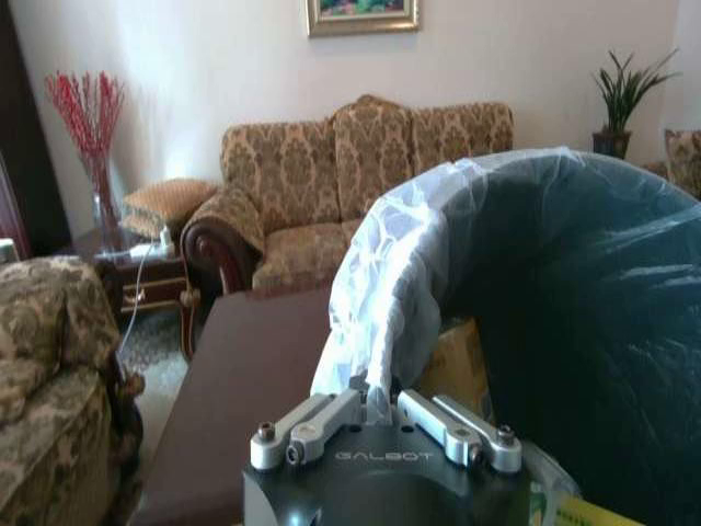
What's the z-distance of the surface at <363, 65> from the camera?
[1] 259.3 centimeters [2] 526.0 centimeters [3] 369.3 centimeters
1

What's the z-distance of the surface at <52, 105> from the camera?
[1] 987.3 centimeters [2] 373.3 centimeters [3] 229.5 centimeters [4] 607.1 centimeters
3

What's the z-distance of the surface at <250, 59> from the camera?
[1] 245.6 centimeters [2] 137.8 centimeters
1

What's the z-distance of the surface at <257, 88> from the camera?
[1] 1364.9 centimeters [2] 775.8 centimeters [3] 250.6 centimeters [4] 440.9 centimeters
3

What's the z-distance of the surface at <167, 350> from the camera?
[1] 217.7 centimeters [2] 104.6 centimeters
1

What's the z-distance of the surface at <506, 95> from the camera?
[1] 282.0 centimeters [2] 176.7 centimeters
1

